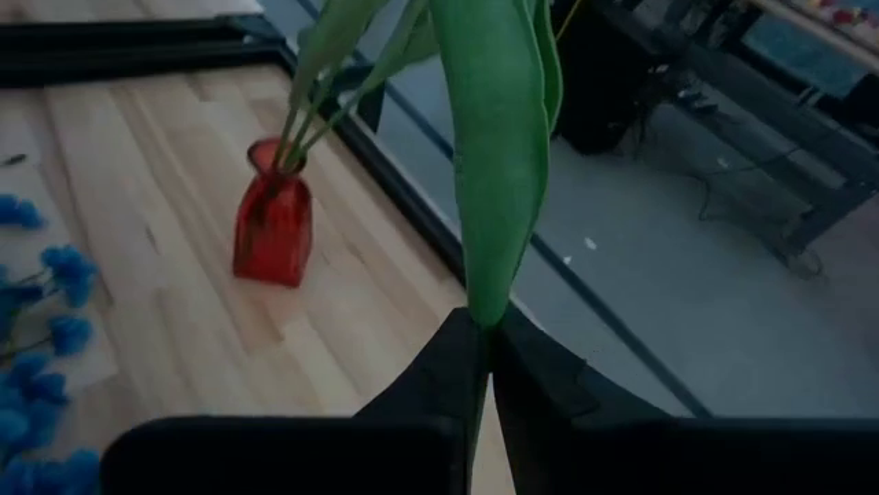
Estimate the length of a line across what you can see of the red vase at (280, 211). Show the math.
Real size ≈ 4.8 cm
Endpoints: (239, 206), (310, 215)
Size in the image = sqrt((310 - 239)^2 + (215 - 206)^2) = 72 px
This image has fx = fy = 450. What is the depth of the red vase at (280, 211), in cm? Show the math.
Depth = focal length * real size / size in the image = 450 * 4.8 / 72 = 30.0 cm
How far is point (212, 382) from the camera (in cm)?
29.0
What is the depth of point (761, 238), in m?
2.259
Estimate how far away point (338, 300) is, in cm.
35.7
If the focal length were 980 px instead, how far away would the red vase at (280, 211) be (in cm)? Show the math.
Depth = focal length * real size / size in the image = 980 * 4.8 / 72 = 65.3 cm
